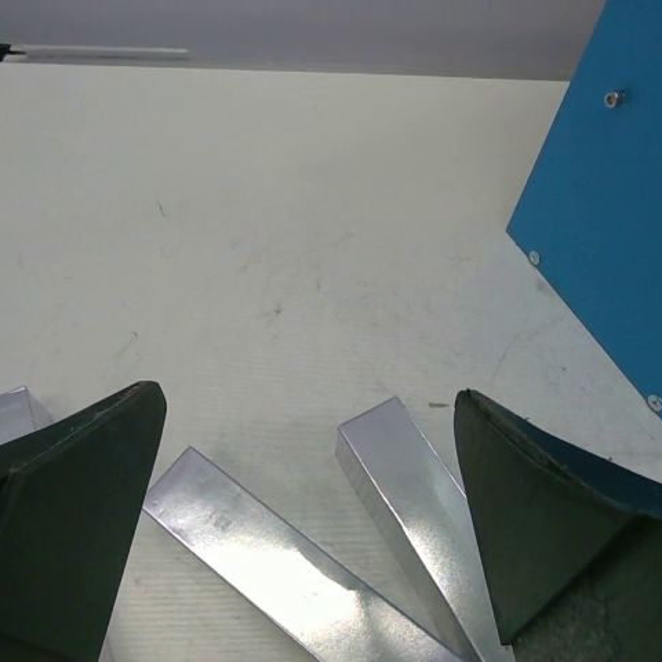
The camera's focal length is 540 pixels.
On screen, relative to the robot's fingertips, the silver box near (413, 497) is lower.
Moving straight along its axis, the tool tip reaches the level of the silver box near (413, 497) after 26 mm.
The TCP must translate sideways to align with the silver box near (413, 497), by 47 mm right.
